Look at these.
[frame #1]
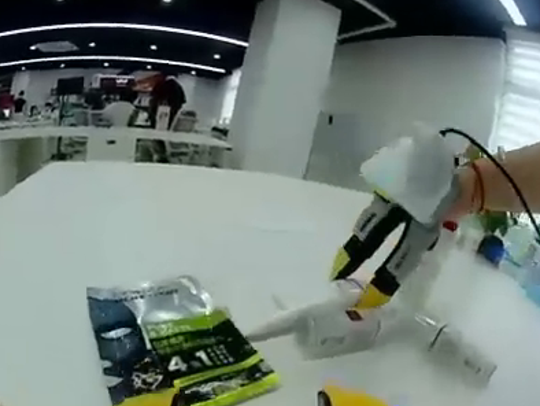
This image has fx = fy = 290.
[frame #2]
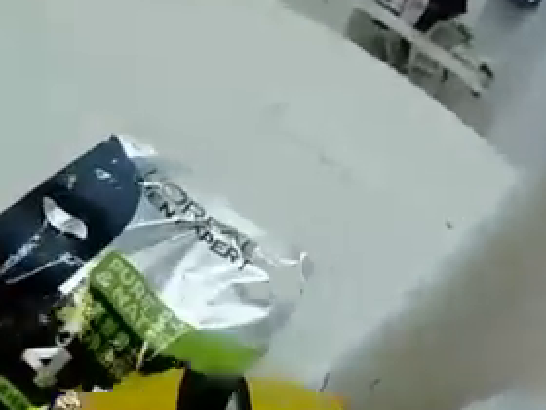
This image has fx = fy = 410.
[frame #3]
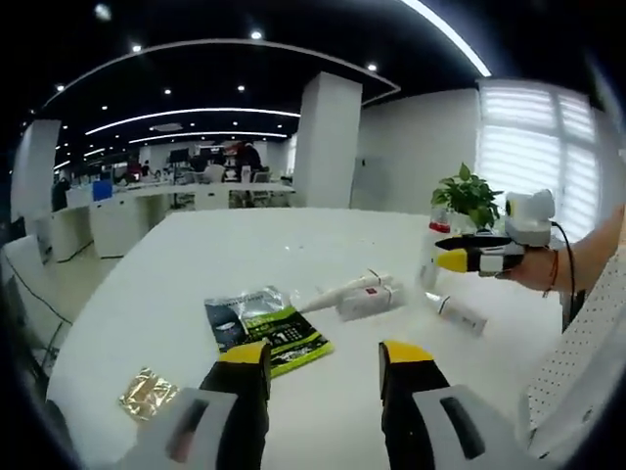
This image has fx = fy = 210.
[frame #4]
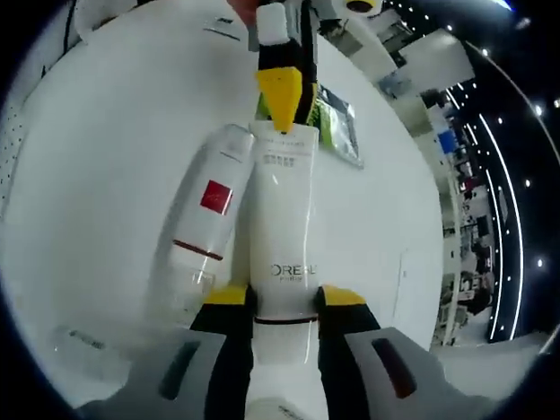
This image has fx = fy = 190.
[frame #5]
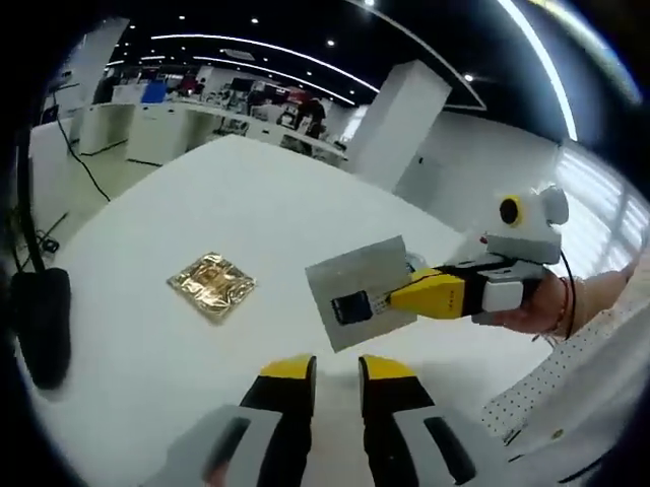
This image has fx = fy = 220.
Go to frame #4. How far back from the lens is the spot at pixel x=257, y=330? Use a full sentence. The spot at pixel x=257, y=330 lies at roughly 12.0 centimetres from the camera.
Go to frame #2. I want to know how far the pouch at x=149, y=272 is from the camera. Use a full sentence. The z-distance from the camera to the pouch at x=149, y=272 is 14.6 centimetres.
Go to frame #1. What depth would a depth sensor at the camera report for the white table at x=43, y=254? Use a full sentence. The z-distance from the camera to the white table at x=43, y=254 is 26.7 centimetres.
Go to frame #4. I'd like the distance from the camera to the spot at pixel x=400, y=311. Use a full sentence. The spot at pixel x=400, y=311 appears at a camera distance of 26.0 centimetres.
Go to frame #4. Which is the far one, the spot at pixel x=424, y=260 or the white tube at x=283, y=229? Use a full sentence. As for the spot at pixel x=424, y=260 and the white tube at x=283, y=229, the farther away is the spot at pixel x=424, y=260.
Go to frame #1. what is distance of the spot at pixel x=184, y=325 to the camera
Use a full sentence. From the lens, the spot at pixel x=184, y=325 is about 22.0 centimetres away.
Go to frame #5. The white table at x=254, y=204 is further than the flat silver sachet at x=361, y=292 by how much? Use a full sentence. Measured from the camera, the white table at x=254, y=204 sits behind the flat silver sachet at x=361, y=292 by 18.8 centimetres.
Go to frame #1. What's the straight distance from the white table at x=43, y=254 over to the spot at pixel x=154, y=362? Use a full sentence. The real-world distance between the white table at x=43, y=254 and the spot at pixel x=154, y=362 is approximately 22.2 centimetres.
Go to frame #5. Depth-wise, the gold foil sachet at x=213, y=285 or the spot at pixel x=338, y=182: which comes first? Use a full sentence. Between the gold foil sachet at x=213, y=285 and the spot at pixel x=338, y=182, the one closer to the camera is the gold foil sachet at x=213, y=285.
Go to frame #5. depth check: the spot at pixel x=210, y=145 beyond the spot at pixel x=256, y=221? Yes
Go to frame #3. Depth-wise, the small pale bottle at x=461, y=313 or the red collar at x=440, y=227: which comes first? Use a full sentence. Between the small pale bottle at x=461, y=313 and the red collar at x=440, y=227, the one closer to the camera is the small pale bottle.
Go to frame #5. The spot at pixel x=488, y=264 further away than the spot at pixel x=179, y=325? Yes
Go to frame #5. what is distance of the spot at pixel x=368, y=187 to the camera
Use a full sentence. Looking through the camera, the spot at pixel x=368, y=187 is about 99.7 centimetres away.
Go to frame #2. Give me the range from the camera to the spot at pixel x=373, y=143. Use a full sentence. The spot at pixel x=373, y=143 appears at a camera distance of 43.8 centimetres.
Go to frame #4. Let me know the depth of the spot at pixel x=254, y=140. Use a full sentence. The camera is separated from the spot at pixel x=254, y=140 by 12.9 centimetres.
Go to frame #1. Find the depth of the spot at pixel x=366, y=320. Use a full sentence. The depth at the spot at pixel x=366, y=320 is 26.1 centimetres.
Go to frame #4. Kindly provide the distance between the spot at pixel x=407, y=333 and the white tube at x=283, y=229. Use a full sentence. The distance of the spot at pixel x=407, y=333 from the white tube at x=283, y=229 is about 41.6 centimetres.
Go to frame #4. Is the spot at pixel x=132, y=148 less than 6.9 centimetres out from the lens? No
